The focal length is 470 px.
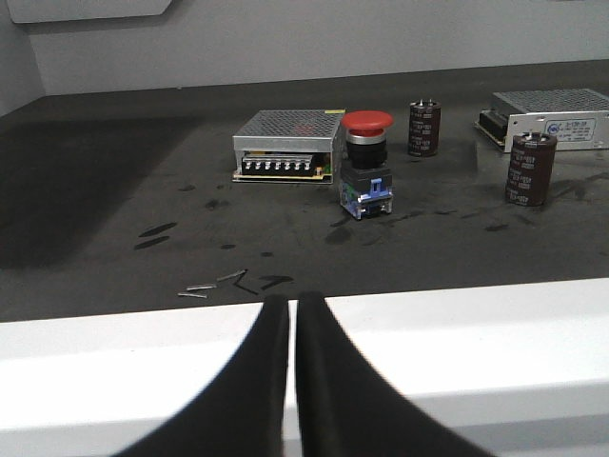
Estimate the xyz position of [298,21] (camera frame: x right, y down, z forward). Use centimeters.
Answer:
(1.4, -33.8, 86.6)

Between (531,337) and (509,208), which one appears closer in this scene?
(531,337)

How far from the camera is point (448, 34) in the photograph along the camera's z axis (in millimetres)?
883

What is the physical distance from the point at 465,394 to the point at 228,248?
0.586 ft

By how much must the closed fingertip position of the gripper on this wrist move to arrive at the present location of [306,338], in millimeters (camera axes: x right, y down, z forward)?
(3, -4, -27)

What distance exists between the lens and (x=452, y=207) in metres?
0.366

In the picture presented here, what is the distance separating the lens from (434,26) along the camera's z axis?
2.870ft

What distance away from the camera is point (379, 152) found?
1.157ft

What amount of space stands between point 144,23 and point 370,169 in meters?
0.684

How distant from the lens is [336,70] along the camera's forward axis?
901mm

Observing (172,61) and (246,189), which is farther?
(172,61)

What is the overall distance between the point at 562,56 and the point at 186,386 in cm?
97.3

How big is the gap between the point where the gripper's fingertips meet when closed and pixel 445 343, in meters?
0.119

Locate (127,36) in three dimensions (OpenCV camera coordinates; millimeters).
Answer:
(-301, -313, 879)

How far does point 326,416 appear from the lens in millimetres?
68

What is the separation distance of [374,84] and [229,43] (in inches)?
11.19

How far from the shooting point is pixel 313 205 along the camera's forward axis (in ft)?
1.265

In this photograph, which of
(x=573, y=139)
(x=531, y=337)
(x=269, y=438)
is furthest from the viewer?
(x=573, y=139)

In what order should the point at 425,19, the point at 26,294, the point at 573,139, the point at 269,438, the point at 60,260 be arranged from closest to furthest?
the point at 269,438 < the point at 26,294 < the point at 60,260 < the point at 573,139 < the point at 425,19

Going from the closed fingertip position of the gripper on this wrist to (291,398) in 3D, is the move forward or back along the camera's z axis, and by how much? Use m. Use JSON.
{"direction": "forward", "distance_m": 0.099}

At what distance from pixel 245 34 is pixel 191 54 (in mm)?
110

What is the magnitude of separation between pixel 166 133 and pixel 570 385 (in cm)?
52.7

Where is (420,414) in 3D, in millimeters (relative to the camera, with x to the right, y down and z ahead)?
(19, 31, 69)

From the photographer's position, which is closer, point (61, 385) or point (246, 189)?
point (61, 385)

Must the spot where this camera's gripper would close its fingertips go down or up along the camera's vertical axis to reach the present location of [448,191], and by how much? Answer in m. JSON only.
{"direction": "up", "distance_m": 0.042}

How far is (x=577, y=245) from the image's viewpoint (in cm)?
30.5

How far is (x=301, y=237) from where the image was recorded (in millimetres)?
337
